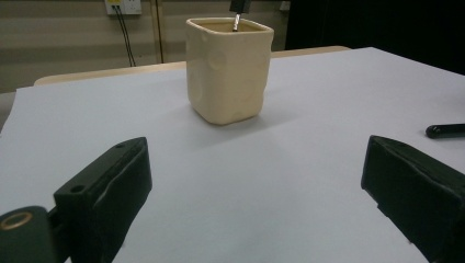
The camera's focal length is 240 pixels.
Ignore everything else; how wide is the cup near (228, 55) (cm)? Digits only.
9.6
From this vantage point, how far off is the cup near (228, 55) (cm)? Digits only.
23.7
